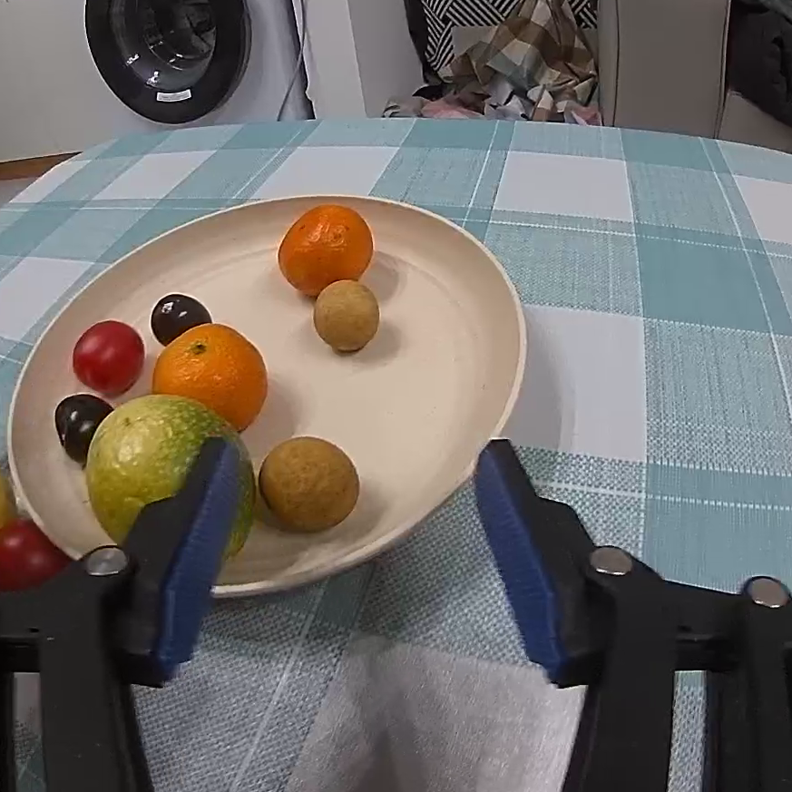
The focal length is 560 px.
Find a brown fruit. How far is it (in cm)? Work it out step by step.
Position in the image: (308, 478)
Endpoints: (259, 484), (358, 484)
Size in the image = 358 - 259 = 99 px
Real size ≈ 2.8 cm
Depth = focal length * real size / size in the image = 560 * 2.8 / 99 = 15.8 cm
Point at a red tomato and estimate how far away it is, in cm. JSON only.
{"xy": [21, 552], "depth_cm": 13.8}
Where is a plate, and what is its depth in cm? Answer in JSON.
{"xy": [414, 405], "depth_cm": 19.3}
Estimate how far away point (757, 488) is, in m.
0.142
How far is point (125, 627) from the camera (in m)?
0.065
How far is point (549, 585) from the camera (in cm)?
7.2
